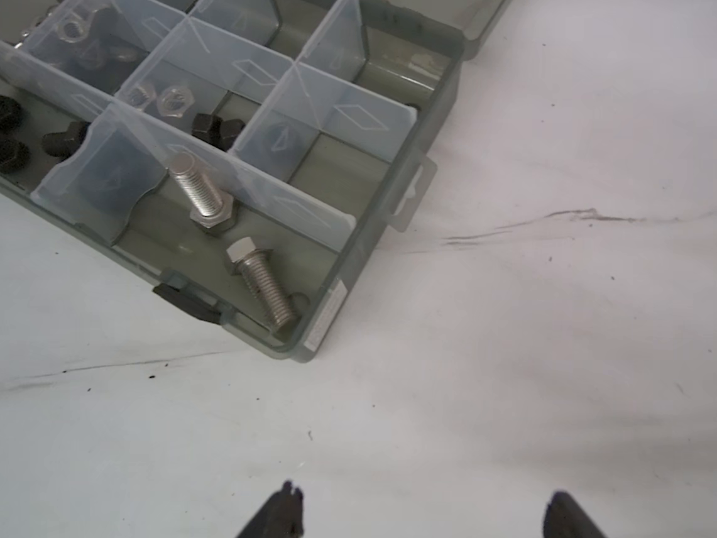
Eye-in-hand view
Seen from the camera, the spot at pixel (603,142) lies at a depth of 256 mm.
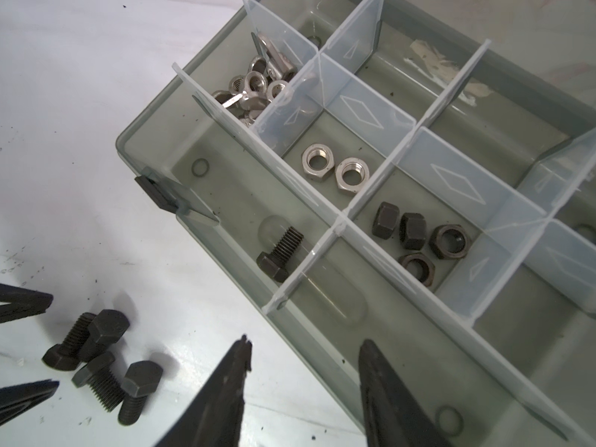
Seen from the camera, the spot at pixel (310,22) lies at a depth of 216 mm.
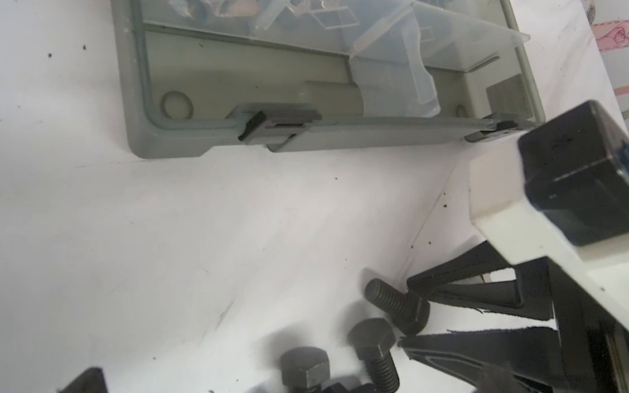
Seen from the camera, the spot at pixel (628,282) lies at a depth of 143 mm.
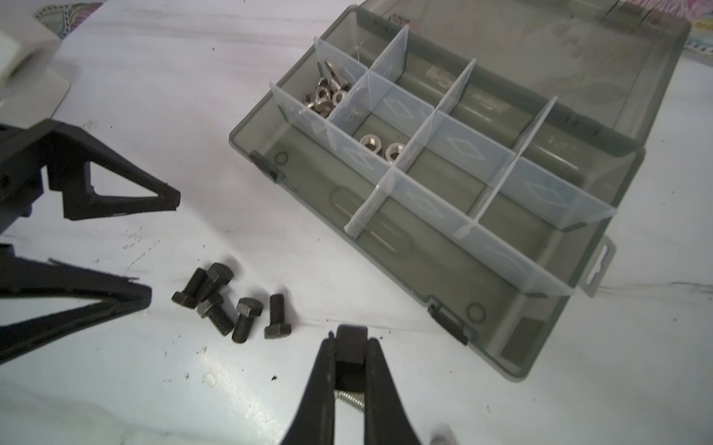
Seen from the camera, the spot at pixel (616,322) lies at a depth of 203 mm.
